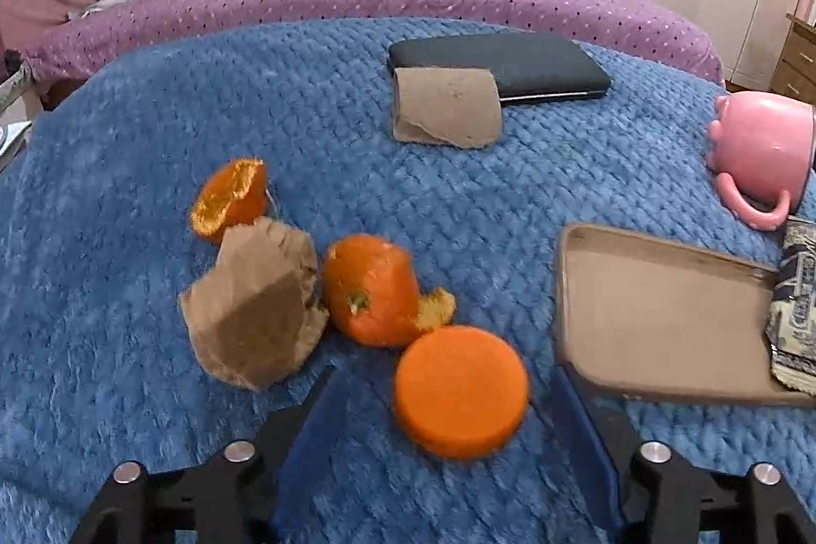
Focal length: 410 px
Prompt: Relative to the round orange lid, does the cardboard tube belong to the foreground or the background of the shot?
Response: The background

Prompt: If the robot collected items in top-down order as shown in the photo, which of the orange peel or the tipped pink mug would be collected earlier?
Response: The tipped pink mug

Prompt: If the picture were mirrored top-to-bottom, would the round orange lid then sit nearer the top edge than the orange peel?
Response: Yes

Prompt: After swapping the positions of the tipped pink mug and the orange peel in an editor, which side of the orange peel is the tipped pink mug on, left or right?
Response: Left

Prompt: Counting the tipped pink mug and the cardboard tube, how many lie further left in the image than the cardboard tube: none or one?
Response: None

